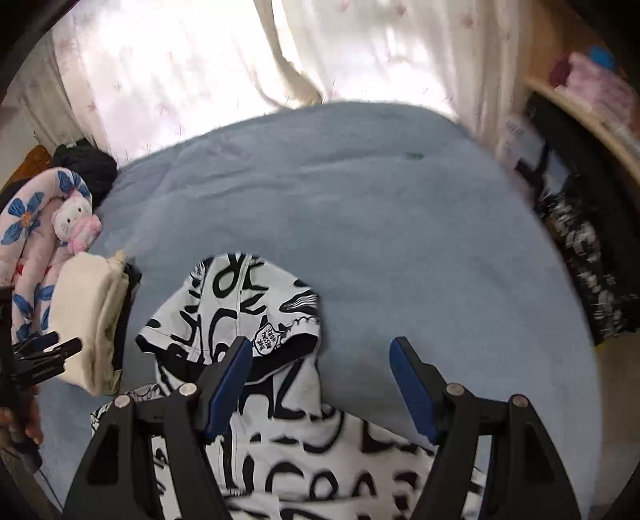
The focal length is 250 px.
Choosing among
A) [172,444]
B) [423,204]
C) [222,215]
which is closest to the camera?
[172,444]

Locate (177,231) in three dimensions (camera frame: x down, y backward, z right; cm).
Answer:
(-10.2, -47.9, -32.2)

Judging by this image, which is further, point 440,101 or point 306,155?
point 440,101

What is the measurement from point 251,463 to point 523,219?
2.054 feet

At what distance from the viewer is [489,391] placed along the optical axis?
0.245m

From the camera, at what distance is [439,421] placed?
2.41 inches

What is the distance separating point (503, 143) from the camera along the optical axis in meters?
0.685

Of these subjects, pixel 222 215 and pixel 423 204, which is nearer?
pixel 423 204

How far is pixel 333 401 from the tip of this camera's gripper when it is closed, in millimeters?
195

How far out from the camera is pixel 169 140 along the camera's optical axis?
2.559 feet

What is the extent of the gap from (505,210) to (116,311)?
0.806 m

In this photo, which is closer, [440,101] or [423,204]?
[423,204]

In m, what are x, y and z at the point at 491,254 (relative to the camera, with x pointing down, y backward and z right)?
(-0.038, -0.342, 0.287)

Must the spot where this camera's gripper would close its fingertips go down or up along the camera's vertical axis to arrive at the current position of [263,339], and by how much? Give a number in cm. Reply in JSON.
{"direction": "down", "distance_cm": 4.5}

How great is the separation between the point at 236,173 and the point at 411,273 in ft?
1.536

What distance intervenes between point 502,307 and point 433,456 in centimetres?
23.5

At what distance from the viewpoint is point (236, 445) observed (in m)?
0.256

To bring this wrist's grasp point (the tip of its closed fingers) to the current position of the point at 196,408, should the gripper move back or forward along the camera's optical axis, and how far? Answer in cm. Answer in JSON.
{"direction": "back", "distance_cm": 6.3}

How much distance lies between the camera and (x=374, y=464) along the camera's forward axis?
226 millimetres

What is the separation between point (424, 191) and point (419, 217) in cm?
7.2

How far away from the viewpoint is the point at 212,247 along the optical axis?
43.5 cm

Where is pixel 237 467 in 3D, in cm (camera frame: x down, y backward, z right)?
(25.2, -23.8, -10.9)

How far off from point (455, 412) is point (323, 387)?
254 millimetres

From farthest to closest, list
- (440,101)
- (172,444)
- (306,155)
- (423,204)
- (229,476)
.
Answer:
(440,101) > (306,155) > (423,204) > (229,476) > (172,444)

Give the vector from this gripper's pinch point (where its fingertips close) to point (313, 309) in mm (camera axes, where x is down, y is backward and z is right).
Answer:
(4, -171, -10)

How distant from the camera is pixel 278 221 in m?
0.441

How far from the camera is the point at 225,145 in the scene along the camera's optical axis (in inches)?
25.75
